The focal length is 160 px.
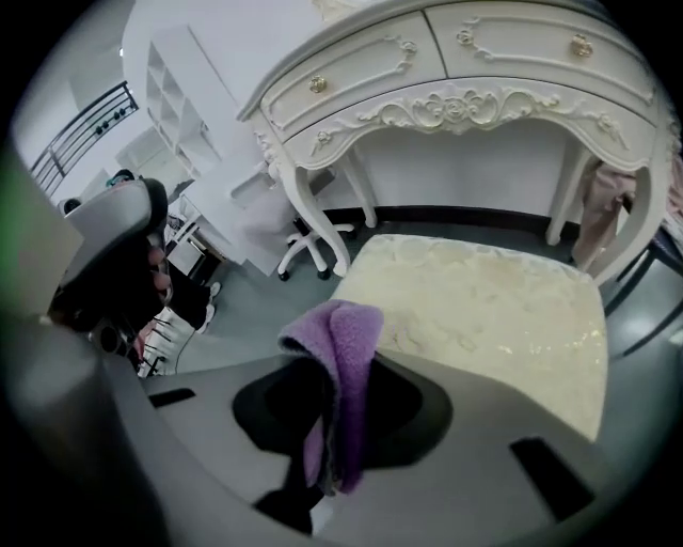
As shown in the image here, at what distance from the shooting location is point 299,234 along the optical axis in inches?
40.01

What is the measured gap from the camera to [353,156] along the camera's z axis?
25.99 inches

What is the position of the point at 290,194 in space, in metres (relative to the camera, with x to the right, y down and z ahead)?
(-0.181, -0.244, 0.483)

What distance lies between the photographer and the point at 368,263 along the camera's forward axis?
0.211 m

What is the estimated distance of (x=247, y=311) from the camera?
991mm

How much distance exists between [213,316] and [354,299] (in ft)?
5.201

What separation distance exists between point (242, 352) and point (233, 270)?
971 mm

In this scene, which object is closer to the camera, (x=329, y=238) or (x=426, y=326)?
(x=426, y=326)

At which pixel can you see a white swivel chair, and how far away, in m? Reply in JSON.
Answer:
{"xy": [314, 240], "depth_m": 0.936}

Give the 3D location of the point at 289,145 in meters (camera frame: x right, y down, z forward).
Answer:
(-0.145, -0.318, 0.340)

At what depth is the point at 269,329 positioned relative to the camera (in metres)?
0.822

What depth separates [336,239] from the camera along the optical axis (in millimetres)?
648

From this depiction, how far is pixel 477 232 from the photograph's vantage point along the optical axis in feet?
2.113

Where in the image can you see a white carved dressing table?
(458, 84)

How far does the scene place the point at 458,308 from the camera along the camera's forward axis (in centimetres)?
13.1

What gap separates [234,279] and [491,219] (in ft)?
6.303

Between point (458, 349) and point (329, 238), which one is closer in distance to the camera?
point (458, 349)

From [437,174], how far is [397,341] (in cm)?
75.2

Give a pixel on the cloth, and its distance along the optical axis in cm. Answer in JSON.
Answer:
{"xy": [344, 358], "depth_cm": 7.9}

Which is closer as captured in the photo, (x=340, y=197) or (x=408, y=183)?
(x=408, y=183)
